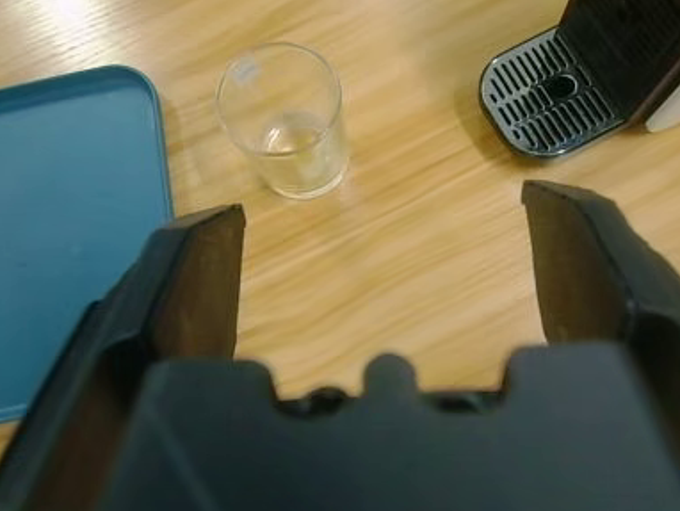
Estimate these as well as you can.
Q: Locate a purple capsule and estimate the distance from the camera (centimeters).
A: no purple capsule in this image
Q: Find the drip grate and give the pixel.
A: (556, 95)
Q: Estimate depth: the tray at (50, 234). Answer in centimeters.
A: 39.3 cm
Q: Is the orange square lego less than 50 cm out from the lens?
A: not in the image
